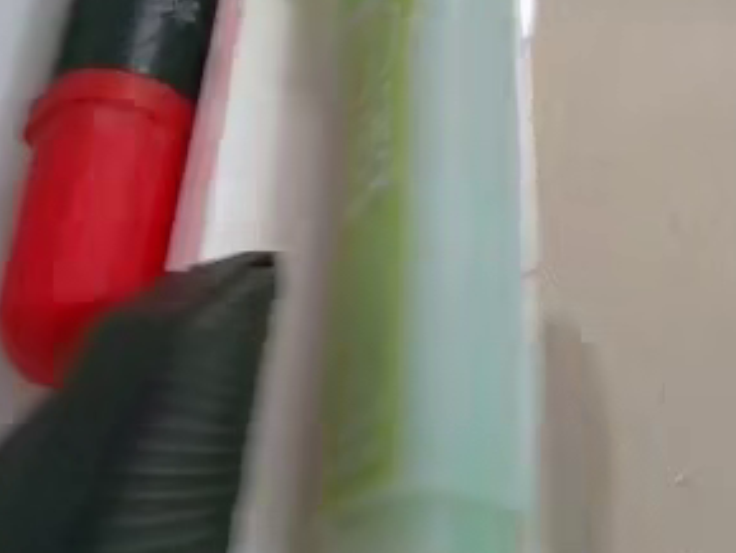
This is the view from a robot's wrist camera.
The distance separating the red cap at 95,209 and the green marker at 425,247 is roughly 3.5cm.
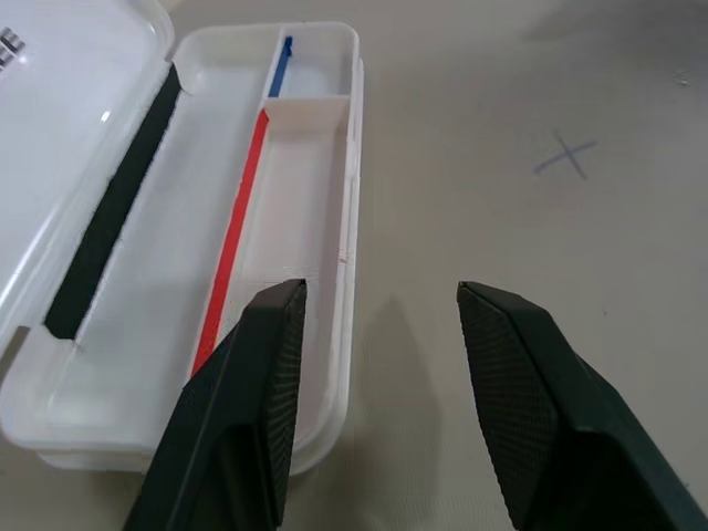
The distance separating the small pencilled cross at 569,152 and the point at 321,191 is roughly 9.9cm.
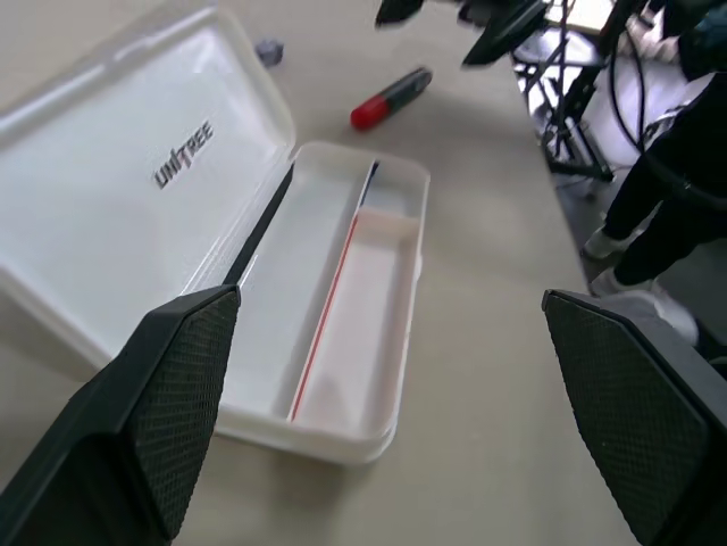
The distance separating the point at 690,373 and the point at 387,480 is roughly 11.6cm.
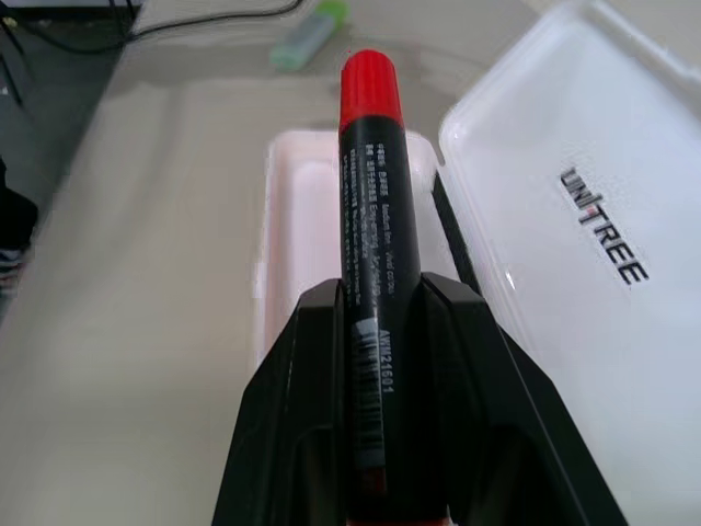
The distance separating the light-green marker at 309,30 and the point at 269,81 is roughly 6.6cm.
